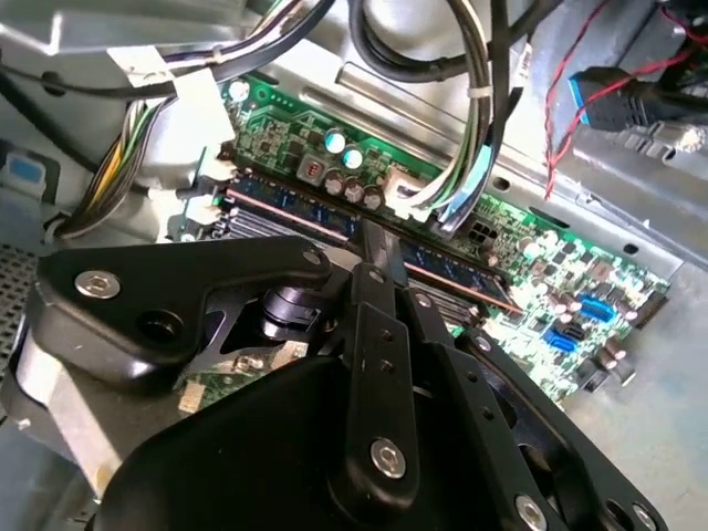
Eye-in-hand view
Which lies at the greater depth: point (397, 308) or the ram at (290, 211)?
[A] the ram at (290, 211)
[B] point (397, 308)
A
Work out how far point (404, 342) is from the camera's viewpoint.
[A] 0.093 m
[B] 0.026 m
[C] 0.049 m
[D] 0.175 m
A
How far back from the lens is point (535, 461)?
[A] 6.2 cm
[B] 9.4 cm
B
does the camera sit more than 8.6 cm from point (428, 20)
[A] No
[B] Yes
B
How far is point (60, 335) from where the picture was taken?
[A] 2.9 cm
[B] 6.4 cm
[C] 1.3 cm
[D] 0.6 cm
B
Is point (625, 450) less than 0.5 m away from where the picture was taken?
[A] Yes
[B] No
A
